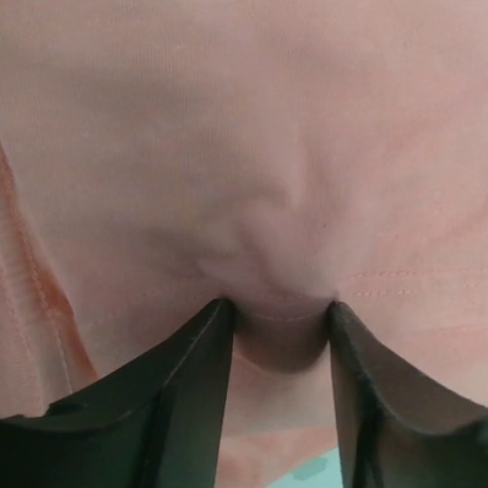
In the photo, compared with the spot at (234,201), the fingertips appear lower.
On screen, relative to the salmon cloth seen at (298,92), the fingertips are lower.
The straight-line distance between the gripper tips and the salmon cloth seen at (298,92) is 7 cm.
